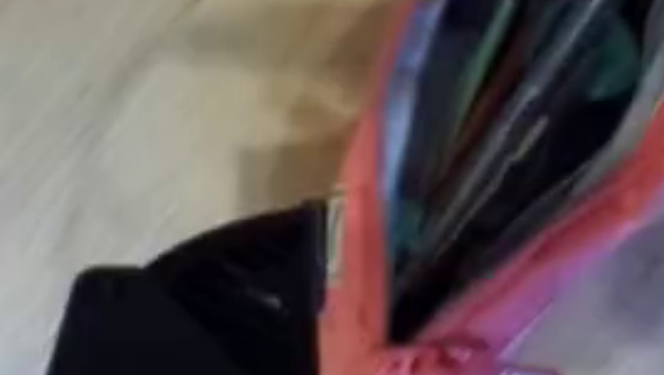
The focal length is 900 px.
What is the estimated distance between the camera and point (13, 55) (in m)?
0.368

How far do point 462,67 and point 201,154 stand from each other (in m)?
0.113

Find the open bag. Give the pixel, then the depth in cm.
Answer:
[534,146], 32.5 cm

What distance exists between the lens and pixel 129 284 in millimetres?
161

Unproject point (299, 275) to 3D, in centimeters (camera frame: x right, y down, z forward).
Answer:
(-0.6, 1.7, 17.1)

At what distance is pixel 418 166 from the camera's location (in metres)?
0.312

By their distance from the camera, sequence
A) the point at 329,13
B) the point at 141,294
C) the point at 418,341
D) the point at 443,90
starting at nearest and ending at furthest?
the point at 141,294 → the point at 418,341 → the point at 443,90 → the point at 329,13

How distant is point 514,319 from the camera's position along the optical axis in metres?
0.289

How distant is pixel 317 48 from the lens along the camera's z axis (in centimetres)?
36.6

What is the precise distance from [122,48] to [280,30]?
0.065m

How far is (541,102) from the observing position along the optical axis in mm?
320

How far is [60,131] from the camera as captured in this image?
36.9 centimetres

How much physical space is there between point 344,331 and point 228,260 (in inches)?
4.98

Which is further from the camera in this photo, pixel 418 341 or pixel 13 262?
pixel 13 262

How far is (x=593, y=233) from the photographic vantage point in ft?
0.914

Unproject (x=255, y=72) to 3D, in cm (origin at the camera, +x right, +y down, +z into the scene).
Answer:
(-3.1, -4.7, 36.7)

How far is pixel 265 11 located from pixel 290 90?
0.034 m
